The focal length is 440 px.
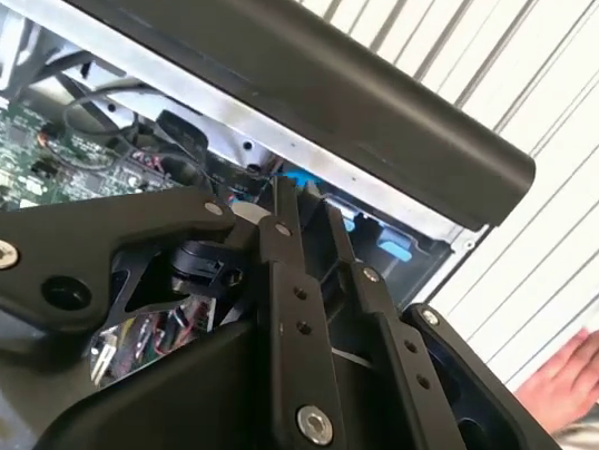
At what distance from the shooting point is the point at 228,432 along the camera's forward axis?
0.067 metres

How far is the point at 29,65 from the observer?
17.9 centimetres

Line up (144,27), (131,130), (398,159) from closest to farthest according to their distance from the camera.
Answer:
(144,27), (398,159), (131,130)

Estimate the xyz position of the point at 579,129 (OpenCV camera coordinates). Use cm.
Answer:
(21.6, -7.4, 34.5)

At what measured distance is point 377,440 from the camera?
7.9 cm

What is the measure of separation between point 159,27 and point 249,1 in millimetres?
32

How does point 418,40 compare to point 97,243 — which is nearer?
point 97,243

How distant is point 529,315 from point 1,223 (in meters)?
0.465

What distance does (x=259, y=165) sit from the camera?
24.2 centimetres

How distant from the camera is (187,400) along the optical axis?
0.226 ft

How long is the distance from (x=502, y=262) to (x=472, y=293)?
1.58 inches

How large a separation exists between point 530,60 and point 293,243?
289 millimetres

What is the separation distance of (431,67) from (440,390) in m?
0.287

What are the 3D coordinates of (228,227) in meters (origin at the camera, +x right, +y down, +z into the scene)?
(-0.019, 0.001, 0.118)

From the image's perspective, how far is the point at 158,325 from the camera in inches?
14.53

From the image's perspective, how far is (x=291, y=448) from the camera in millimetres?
62

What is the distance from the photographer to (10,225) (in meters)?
0.074

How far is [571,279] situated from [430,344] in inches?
14.88

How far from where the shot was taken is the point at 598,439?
720 millimetres

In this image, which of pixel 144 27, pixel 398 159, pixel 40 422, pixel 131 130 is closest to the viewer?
pixel 40 422

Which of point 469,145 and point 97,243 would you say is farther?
point 469,145

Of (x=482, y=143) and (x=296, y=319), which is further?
(x=482, y=143)

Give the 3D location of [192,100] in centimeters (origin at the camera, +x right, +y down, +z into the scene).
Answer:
(-3.9, -4.5, 16.0)
